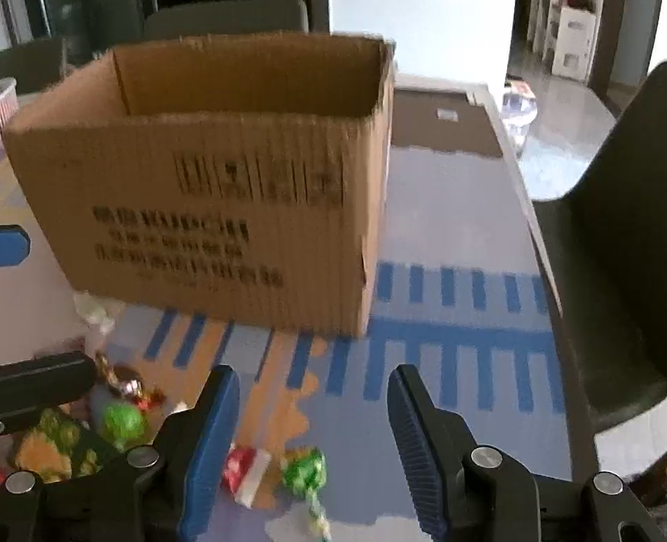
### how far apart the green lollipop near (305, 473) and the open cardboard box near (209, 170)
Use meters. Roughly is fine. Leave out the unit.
0.15

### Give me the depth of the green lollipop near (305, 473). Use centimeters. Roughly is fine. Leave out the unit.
19

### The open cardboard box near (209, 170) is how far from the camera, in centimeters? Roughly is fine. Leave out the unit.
19

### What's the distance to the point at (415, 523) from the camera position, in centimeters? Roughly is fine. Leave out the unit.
19

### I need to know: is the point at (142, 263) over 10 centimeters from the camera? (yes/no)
yes

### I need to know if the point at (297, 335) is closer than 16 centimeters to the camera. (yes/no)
no

